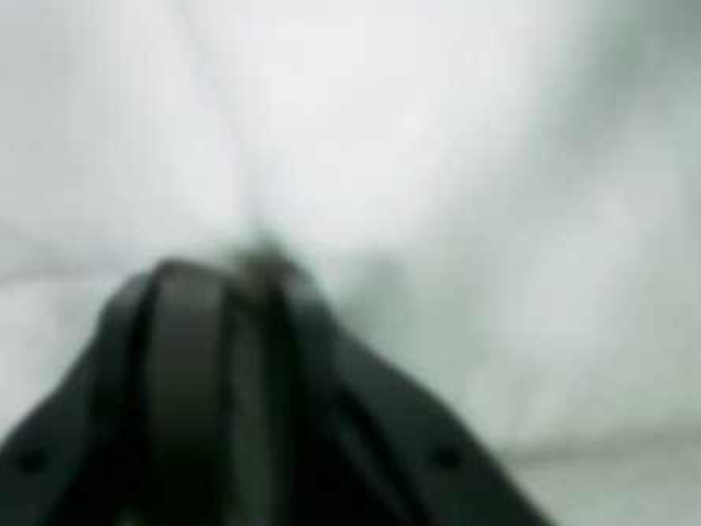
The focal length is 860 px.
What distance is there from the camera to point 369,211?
0.362ft

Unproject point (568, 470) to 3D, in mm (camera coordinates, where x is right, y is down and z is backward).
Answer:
(26, 26, -107)

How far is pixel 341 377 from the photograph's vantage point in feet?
0.30

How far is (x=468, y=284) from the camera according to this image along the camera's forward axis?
0.11 m

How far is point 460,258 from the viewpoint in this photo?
10.9cm

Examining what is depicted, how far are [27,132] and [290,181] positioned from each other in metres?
0.04

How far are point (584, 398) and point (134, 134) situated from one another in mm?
65

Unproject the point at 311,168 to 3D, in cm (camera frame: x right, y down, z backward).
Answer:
(-0.5, -1.2, -11.1)

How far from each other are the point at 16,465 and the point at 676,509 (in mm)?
78

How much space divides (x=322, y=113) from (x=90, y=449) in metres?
0.05

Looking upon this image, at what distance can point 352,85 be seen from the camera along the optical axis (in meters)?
0.11

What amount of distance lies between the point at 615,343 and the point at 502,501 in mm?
38

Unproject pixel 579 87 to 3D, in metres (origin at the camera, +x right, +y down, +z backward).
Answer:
(0.027, -0.020, -0.110)

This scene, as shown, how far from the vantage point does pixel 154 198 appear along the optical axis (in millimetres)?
111

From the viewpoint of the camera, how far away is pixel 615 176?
0.358 feet

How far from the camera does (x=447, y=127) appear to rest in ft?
0.36

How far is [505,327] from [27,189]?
6.4 cm

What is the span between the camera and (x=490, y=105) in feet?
0.36
